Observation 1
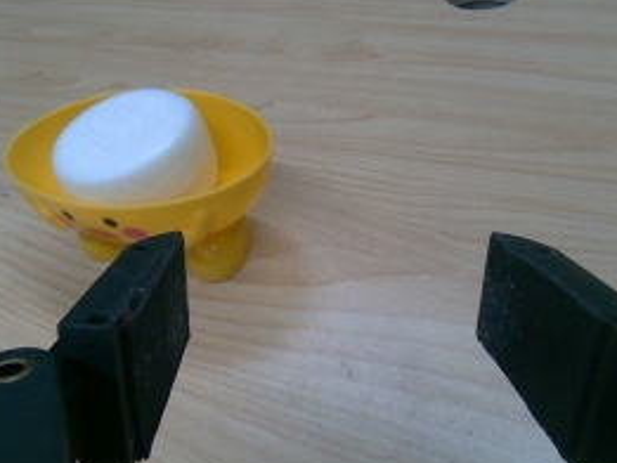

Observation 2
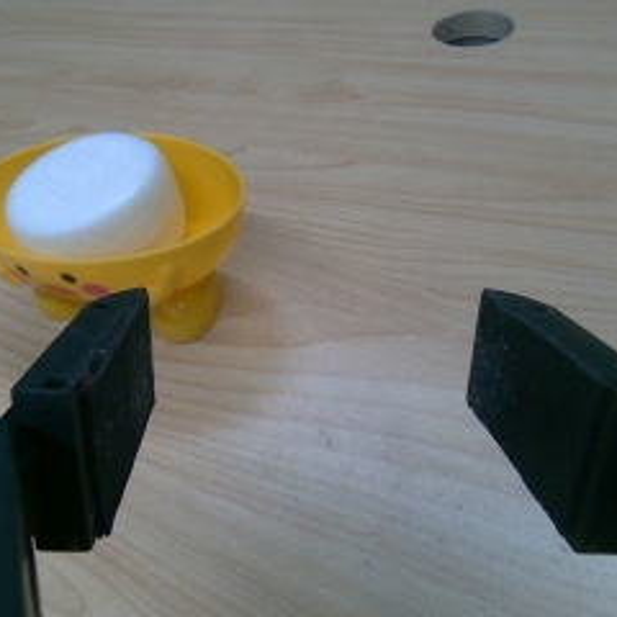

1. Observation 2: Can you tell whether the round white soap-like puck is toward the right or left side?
Left
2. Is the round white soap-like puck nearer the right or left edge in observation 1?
Left
